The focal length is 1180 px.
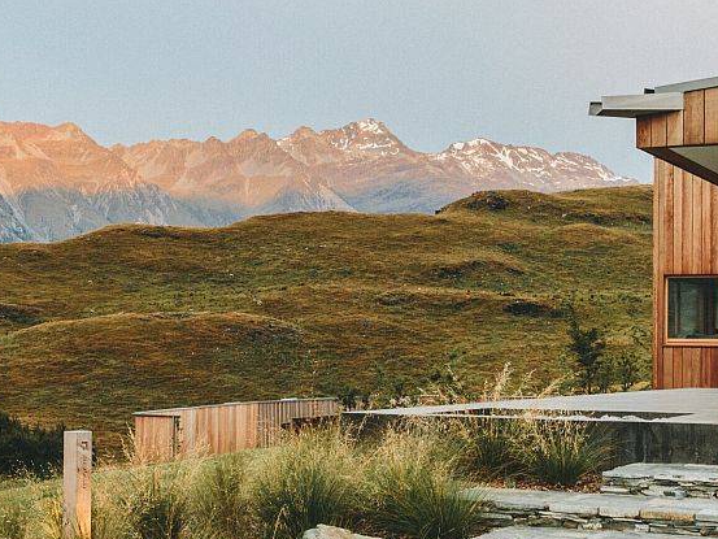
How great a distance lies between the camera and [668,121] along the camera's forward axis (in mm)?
11143

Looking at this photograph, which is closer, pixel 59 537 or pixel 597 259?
pixel 59 537

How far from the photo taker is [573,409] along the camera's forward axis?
11617 mm

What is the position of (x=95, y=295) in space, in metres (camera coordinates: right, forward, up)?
(-11.85, 52.47, -1.17)

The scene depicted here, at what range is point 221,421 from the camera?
49.6 feet

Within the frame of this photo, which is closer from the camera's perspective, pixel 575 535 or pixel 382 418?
pixel 575 535

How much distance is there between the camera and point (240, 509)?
8.26 meters

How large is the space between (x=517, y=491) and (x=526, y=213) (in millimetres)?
58875

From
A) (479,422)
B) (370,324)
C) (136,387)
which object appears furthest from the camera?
(370,324)

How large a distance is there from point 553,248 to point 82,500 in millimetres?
52822

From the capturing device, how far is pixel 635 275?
177 ft

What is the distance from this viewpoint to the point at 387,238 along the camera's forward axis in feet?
204

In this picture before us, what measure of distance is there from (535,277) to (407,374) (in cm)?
1552

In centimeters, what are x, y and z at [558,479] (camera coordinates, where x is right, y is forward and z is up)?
(162, 967, -171)

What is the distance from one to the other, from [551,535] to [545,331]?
35.8m

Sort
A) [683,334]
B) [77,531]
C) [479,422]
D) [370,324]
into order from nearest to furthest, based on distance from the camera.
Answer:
1. [77,531]
2. [479,422]
3. [683,334]
4. [370,324]

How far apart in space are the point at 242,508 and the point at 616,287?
4511 cm

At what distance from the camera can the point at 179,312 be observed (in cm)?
4748

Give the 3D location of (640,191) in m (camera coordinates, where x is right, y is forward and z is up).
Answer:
(18.22, 78.14, 5.02)

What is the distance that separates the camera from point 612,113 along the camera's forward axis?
11368 millimetres

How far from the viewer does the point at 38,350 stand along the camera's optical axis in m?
41.3

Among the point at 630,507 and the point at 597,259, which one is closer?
the point at 630,507

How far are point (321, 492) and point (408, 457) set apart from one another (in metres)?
0.97
